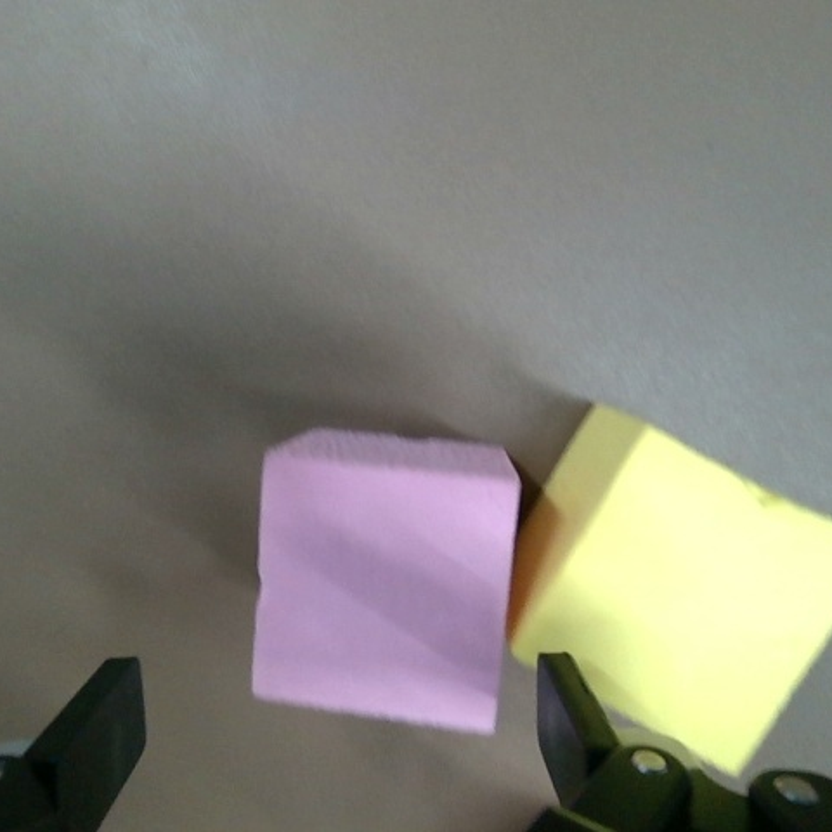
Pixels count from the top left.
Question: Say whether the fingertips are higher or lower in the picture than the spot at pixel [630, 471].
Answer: lower

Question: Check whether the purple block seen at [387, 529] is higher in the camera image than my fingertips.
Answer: yes

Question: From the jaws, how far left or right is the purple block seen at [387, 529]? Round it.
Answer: right 1 centimeter

